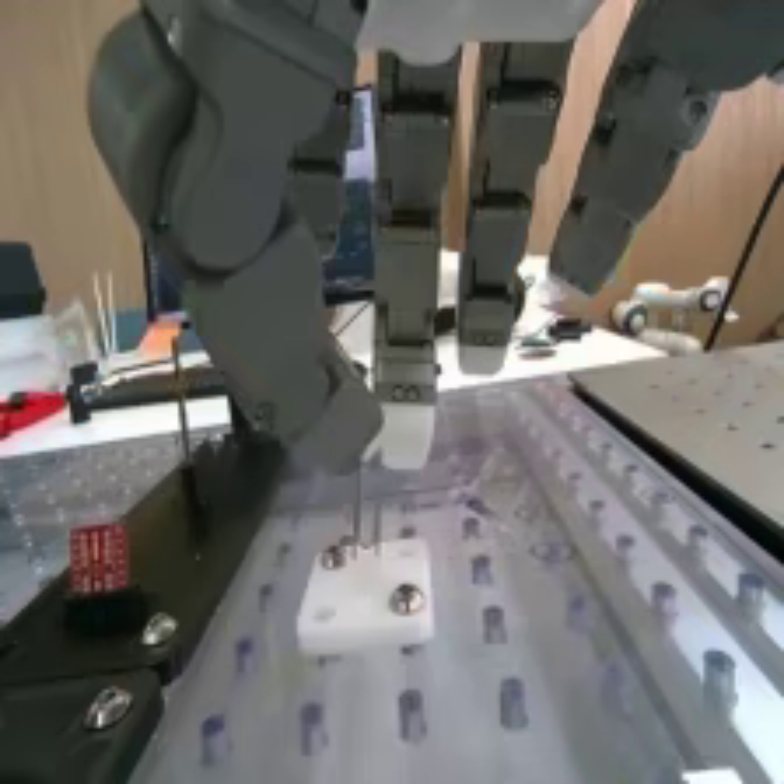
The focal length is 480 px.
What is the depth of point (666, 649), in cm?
11.9
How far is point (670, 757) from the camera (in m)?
0.096
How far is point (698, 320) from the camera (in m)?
2.539
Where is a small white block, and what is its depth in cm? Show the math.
Pixel: (348, 607)
Edge pixels: (301, 605), (430, 589)
Size in the image = √((430 − 301)² + (605 − 589)²) = 130 px
True size ≈ 3.8 cm
Distance = focal length × true size ÷ size in the image = 480 × 3.8 ÷ 130 = 14.0 cm
